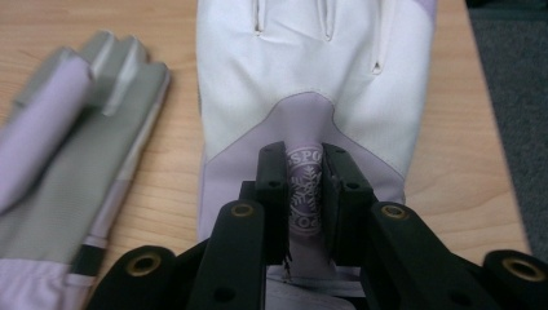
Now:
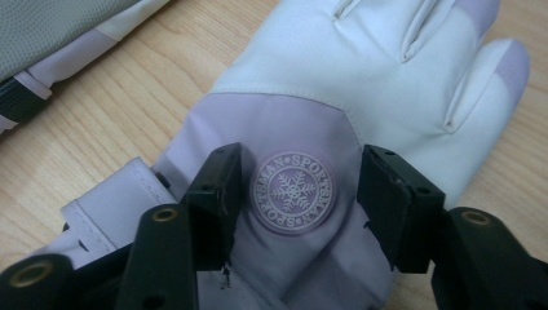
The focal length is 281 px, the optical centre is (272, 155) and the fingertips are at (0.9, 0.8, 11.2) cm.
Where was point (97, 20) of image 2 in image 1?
[115, 172]
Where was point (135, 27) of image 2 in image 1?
[137, 164]
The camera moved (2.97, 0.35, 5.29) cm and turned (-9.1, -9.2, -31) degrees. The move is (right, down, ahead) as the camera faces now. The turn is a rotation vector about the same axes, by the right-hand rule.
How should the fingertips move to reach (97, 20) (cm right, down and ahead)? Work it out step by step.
In image 1: (115, 172)
Lens distortion: small
With the camera's turn undone = (115, 172) rotated by (9.1, 9.2, 31) degrees = (189, 62)
Disparity in x = 189 - 97 = 92 px
Pixels from centre = 189 - 272 = -83 px
Depth = (focal length × move right - pixels from centre × move ahead) / disparity = (281 × 2.97 - (-83) × 5.29) / 92 = (834.57 - (-439.07)) / 92 = 1273.64 / 92 = 13.8 cm
Right of the camera = (x - centre x) × depth / focal length = (97 - 272) × 13.8 / 281 = -8.6 cm
Down from the camera = (y - centre y) × depth / focal length = (20 - 155) × 13.8 / 281 = -6.6 cm
Offset = (right, down, depth) - fingertips = (-8.6, -6.6, 13.8) - (0.9, 0.8, 11.2) = (-9.5, -7.4, 2.6) cm
Between the fingers? no
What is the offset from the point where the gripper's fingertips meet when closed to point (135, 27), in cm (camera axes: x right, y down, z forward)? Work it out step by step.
In image 1: (137, 164)
Lens distortion: small
With the camera's turn undone = (137, 164) rotated by (9.1, 9.2, 31) degrees = (210, 65)
Disparity in x = 210 - 135 = 75 px
Pixels from centre = 210 - 272 = -62 px
Depth = (focal length × move right - pixels from centre × move ahead) / disparity = (281 × 2.97 - (-62) × 5.29) / 75 = (834.57 - (-327.98)) / 75 = 1162.55 / 75 = 15.5 cm
Right of the camera = (x - centre x) × depth / focal length = (135 - 272) × 15.5 / 281 = -7.6 cm
Down from the camera = (y - centre y) × depth / focal length = (27 - 155) × 15.5 / 281 = -7.1 cm
Offset = (right, down, depth) - fingertips = (-7.6, -7.1, 15.5) - (0.9, 0.8, 11.2) = (-8.5, -7.9, 4.3) cm
Between the fingers? no
